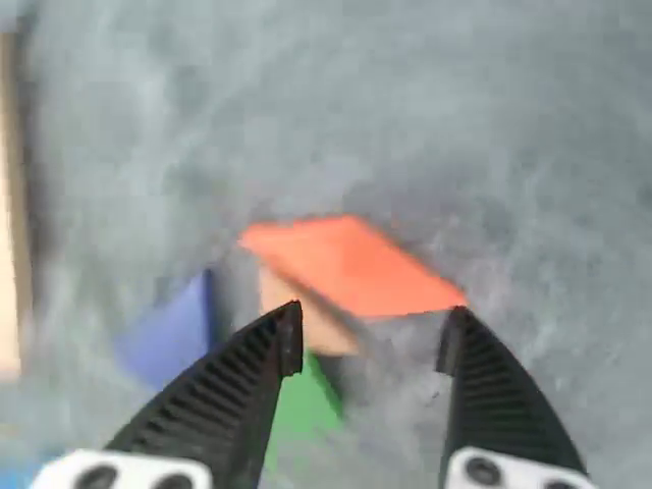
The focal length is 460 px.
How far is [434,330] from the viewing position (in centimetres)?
16.0

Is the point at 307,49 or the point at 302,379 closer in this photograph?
the point at 307,49

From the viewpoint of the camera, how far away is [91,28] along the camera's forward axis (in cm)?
12.5

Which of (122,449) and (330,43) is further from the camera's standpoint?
(330,43)

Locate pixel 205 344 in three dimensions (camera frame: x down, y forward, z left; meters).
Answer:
(0.036, 0.158, 0.039)

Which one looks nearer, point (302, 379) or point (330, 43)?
point (330, 43)

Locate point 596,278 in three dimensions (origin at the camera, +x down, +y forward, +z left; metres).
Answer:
(0.013, 0.151, -0.090)

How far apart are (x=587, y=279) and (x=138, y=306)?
0.486ft

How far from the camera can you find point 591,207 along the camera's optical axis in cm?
14.3

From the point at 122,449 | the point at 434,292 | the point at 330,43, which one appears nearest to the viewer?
the point at 122,449

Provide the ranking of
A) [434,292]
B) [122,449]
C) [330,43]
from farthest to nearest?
[434,292]
[330,43]
[122,449]

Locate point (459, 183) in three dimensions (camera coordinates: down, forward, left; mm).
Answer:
(-17, 141, -42)

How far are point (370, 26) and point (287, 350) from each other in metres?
0.09

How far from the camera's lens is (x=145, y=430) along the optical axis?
79mm

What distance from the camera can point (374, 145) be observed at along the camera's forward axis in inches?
5.39

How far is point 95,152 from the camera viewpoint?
137 millimetres

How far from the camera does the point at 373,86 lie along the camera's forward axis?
131mm

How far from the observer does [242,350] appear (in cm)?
10.1

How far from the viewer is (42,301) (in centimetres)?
15.4

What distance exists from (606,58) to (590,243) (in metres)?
0.06

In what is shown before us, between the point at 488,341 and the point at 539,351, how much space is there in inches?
2.69

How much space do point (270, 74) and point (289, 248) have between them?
0.170 ft

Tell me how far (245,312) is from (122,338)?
0.142 feet
